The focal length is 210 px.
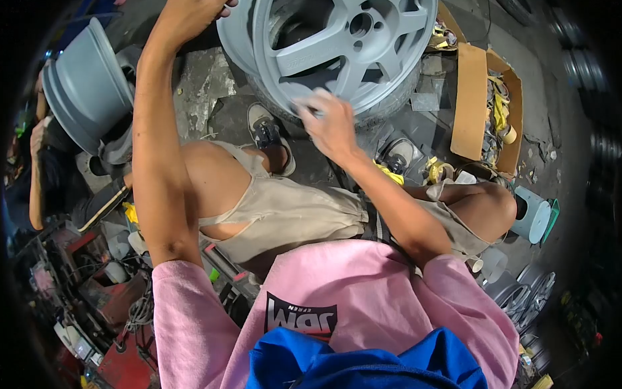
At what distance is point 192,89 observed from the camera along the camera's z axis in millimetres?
635

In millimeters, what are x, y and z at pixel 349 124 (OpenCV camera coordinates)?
(59, -111, 305)

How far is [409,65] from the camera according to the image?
439 millimetres

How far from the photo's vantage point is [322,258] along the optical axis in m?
0.311

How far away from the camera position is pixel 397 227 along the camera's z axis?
0.319m

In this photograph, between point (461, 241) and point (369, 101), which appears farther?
point (369, 101)

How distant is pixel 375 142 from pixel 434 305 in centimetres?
57.1

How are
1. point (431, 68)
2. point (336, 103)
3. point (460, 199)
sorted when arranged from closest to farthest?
point (336, 103) < point (460, 199) < point (431, 68)

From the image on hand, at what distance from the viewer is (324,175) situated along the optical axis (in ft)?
2.383

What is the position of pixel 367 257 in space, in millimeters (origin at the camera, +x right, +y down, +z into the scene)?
(102, 113, 345)

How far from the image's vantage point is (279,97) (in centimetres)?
31.7

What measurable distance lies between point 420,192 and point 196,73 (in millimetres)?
896

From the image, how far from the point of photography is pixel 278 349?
0.478 ft

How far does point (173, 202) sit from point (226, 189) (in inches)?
3.36

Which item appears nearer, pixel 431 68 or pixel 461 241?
pixel 461 241

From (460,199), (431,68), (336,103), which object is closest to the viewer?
(336,103)

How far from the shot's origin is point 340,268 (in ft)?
1.056

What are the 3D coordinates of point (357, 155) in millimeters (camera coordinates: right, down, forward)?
(74, -62, 319)

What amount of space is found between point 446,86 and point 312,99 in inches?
25.61

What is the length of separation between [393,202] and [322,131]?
15.6 centimetres

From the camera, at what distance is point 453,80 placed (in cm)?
57.2

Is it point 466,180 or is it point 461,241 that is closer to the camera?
point 461,241

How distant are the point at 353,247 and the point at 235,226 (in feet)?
0.653
